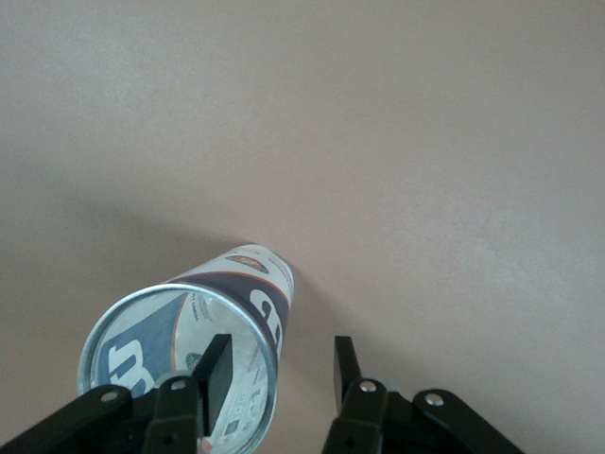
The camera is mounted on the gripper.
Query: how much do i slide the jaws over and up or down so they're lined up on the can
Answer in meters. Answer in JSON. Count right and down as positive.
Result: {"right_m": -0.067, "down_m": -0.007}
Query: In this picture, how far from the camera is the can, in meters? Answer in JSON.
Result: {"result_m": 0.184}
